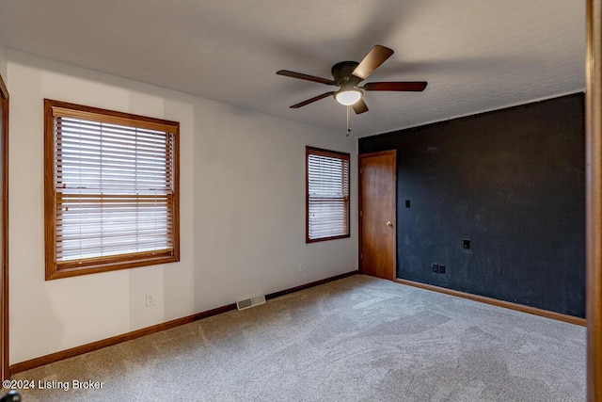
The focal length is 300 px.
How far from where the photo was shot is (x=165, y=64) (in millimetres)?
2492

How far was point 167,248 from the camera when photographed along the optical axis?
120 inches

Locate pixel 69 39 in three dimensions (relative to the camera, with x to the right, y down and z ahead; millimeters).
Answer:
(-1642, -1145, 2098)

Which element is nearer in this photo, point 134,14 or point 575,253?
point 134,14

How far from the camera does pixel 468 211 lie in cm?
391

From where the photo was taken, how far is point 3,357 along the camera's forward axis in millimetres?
2094

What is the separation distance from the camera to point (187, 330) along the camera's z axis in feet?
9.75

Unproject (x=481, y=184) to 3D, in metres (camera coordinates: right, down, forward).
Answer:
(2.31, -0.21, 3.80)

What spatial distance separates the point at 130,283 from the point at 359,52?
2862 mm

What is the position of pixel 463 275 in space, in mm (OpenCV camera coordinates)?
(2168, 993, 3959)

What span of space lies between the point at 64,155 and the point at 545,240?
4.87 m

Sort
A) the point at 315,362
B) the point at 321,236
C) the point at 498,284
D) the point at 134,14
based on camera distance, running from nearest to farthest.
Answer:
the point at 134,14 < the point at 315,362 < the point at 498,284 < the point at 321,236

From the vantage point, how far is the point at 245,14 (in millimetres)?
1831

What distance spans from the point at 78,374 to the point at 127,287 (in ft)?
2.42

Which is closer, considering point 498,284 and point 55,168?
point 55,168

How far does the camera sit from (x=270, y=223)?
3961mm

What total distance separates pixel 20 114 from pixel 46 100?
208 mm

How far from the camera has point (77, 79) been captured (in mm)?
2518

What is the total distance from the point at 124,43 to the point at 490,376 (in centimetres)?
365

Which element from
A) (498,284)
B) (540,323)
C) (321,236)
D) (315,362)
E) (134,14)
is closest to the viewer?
(134,14)

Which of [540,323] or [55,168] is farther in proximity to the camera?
[540,323]

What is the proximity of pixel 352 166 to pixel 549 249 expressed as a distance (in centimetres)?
286

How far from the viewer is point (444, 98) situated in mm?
3305
